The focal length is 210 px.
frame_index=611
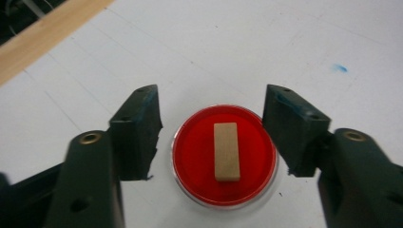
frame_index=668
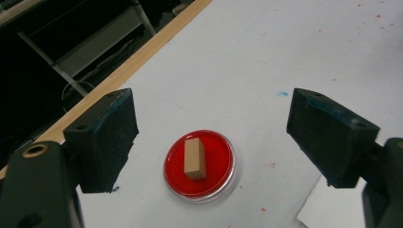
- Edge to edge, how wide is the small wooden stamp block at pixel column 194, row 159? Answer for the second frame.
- 0.8 inches
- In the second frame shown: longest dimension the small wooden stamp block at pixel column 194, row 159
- 1.6 inches
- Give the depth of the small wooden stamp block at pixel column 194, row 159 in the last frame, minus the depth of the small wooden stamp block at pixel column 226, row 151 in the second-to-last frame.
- 2.6 inches
